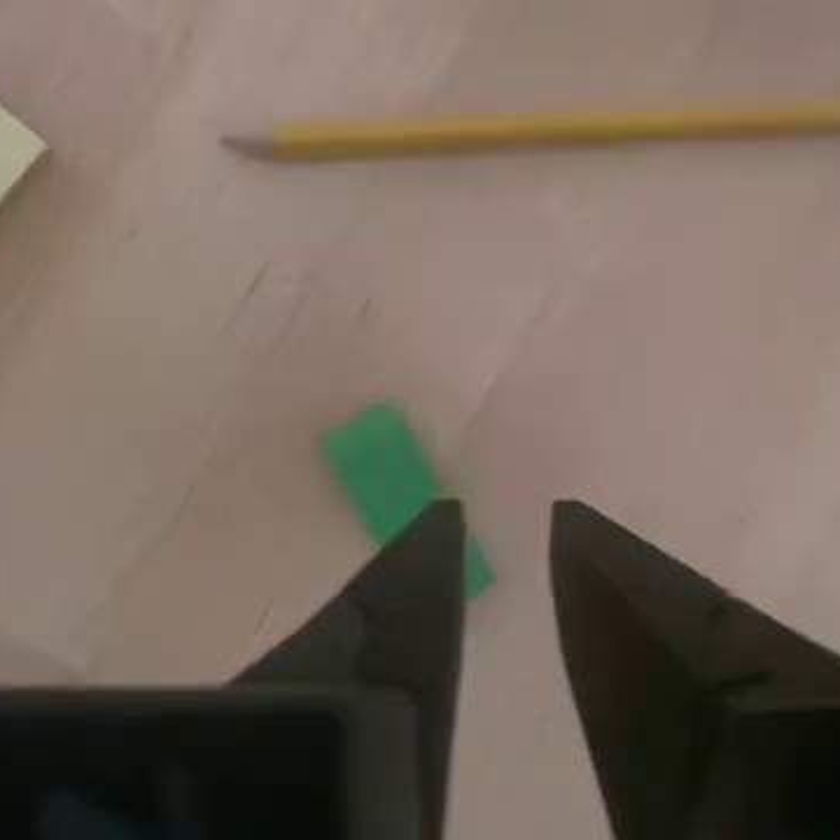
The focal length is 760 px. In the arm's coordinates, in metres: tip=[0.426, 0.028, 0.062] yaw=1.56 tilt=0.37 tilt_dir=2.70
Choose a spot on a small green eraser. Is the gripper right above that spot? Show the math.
Small green eraser: at (388, 477)
Spot straight below the gripper: (421, 488)
Error right in the picture ≈ -0.008 m
Error up in the picture ≈ 0.003 m
Picture right, in the arm's axes = (cos(yaw), sin(yaw)) = (cos(1.56), sin(1.56)) = (0.011, 1.000)
Picture up, in the arm's axes = (-sin(yaw), cos(yaw)) = (-1.000, 0.011)
Move = error right × picture right + error up × picture up = -0.008 × (0.011, 1.000) + 0.003 × (-1.000, 0.011) = (-0.003, -0.008) m
Target = tip + move = (0.426, 0.028) + (-0.003, -0.008) = (0.423, 0.020) m
Length of the move = √((-0.003)² + (-0.008)²) = 0.009 m
Lined up (within 0.02 m)? 0.009 < 0.02, so yes
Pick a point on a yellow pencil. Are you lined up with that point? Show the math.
Yellow pencil: at (607, 122)
Spot straight below the gripper: (421, 488)
Error right in the picture ≈ 0.041 m
Error up in the picture ≈ 0.083 m
Picture right, in the arm's axes = (cos(yaw), sin(yaw)) = (cos(1.56), sin(1.56)) = (0.011, 1.000)
Picture up, in the arm's axes = (-sin(yaw), cos(yaw)) = (-1.000, 0.011)
Move = error right × picture right + error up × picture up = 0.041 × (0.011, 1.000) + 0.083 × (-1.000, 0.011) = (-0.083, 0.042) m
Target = tip + move = (0.426, 0.028) + (-0.083, 0.042) = (0.343, 0.070) m
Length of the move = √((-0.083)² + 0.042²) = 0.093 m
Lined up (within 0.02 m)? 0.093 ≥ 0.02, so no
